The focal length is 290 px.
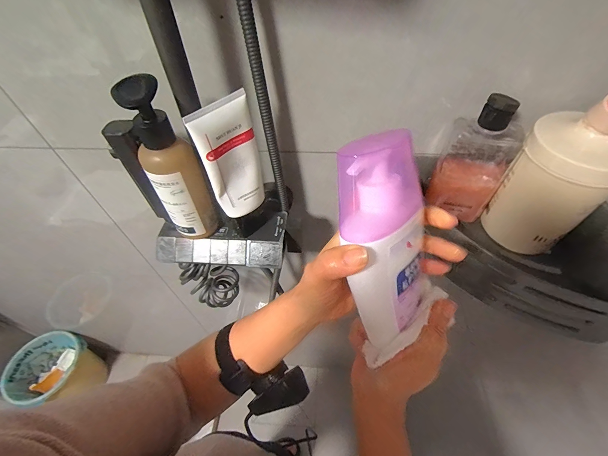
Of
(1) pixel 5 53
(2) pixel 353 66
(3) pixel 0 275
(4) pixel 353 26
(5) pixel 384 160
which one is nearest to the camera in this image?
(5) pixel 384 160

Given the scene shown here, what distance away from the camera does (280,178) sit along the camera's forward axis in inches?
16.28

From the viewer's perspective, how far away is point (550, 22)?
0.28 metres

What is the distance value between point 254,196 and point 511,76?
0.32 meters

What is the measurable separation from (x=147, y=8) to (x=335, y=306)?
291 mm

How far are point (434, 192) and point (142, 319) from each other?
1358mm

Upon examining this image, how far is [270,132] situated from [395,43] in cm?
16.5

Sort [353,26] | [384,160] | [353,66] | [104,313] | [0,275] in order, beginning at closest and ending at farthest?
[384,160]
[353,26]
[353,66]
[0,275]
[104,313]

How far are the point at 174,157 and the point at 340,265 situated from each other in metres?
0.23

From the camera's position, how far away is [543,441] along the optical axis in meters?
0.43

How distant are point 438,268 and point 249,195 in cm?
23.3

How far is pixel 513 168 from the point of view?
1.139 ft

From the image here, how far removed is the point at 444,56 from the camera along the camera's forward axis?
1.025 ft

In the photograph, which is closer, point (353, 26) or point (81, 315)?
point (353, 26)

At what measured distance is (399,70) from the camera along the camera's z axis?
1.076 ft

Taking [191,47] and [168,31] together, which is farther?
[191,47]

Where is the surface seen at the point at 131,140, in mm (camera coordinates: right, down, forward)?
(-197, -100, 334)

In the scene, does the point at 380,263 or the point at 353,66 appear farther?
the point at 353,66

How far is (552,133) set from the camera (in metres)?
0.31

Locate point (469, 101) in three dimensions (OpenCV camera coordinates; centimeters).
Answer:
(19.3, -14.8, 34.3)

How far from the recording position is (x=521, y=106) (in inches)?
13.55

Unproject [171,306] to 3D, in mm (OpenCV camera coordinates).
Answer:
(-610, 362, 1356)

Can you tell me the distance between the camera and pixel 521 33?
29.0cm
